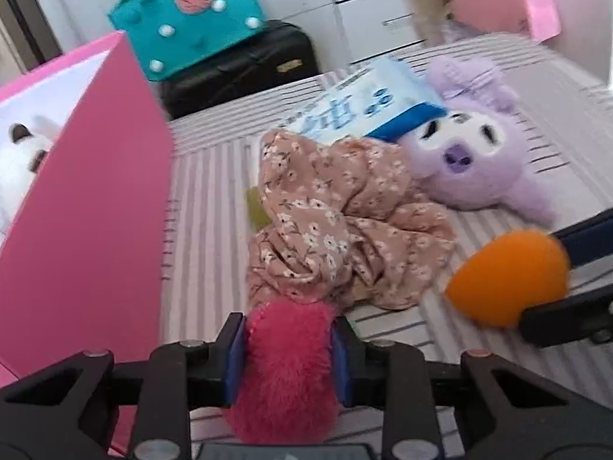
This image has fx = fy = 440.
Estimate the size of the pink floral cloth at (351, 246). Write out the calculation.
Real size ≈ 7.7 cm
Edge pixels: (346, 306), (361, 138)
Apparent size = √((361 - 346)² + (306 - 138)²) = 169 px
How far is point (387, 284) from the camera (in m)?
0.189
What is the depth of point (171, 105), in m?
0.893
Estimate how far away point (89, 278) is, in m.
0.164
